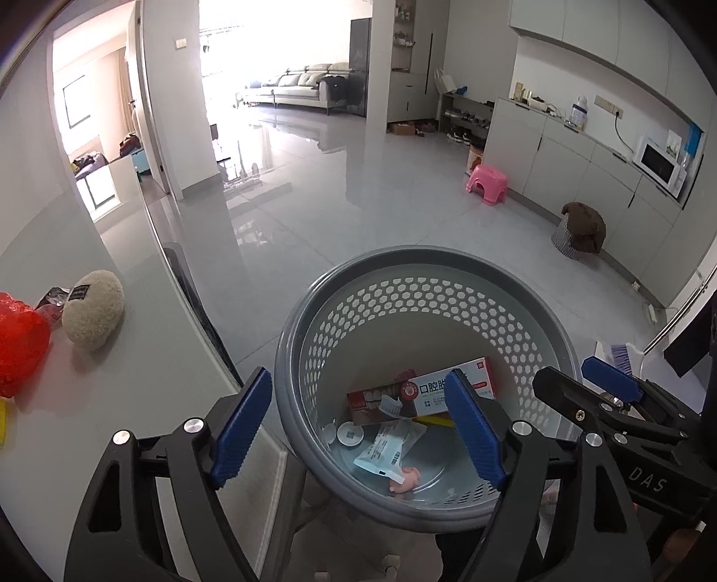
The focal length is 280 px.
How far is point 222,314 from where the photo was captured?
1.12 meters

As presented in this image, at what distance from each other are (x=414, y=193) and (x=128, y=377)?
6.619 feet

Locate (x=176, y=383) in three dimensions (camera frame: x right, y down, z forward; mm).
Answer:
(-124, 57, 152)

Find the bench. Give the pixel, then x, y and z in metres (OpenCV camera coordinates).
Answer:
(135,403), at (-0.158, 0.073, 0.135)

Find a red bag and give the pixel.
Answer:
(18,340)

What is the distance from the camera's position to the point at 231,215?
164.5 centimetres

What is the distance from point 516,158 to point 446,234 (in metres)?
1.06

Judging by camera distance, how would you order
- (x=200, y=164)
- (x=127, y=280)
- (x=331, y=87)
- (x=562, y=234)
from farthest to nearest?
(x=331, y=87), (x=200, y=164), (x=562, y=234), (x=127, y=280)

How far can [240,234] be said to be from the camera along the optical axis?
1.50 m

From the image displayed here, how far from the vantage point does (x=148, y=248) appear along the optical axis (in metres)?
0.24

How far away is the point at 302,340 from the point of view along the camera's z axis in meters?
0.22

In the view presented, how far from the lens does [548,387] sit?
115mm

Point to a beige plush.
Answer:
(93, 316)

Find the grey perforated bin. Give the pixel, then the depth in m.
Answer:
[426,278], 0.305 m

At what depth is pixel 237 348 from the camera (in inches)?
39.89

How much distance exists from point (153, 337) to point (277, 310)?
995 mm

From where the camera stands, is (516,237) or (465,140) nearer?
(516,237)

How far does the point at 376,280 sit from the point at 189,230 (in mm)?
1746

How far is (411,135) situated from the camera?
3.00m

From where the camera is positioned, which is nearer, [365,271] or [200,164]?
[365,271]

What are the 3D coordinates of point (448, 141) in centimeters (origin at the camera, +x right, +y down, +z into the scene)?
(114.4, -202.7, 296.7)
